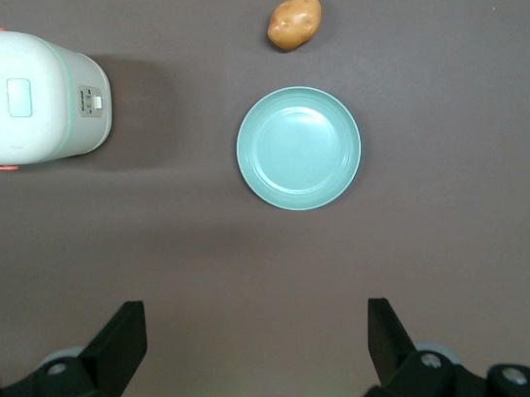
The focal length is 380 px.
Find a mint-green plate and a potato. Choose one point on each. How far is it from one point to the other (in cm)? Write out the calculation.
Mint-green plate: at (297, 145), depth ≈ 61.9 cm
Potato: at (295, 19), depth ≈ 55.4 cm
Difference across the image ≈ 18.3 cm
Depth difference = 61.9 - 55.4 = 6.5 cm
Straight-line distance = sqrt(difference across the image^2 + depth difference^2) = sqrt(18.3^2 + 6.5^2) = 19.4 cm
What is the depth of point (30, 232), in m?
0.645
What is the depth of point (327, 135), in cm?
61.7
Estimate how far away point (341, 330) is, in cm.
66.5
